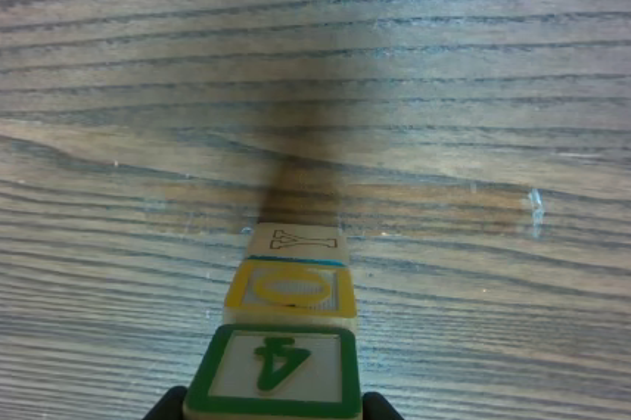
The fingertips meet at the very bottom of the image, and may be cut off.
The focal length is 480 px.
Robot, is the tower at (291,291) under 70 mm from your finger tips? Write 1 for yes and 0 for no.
1
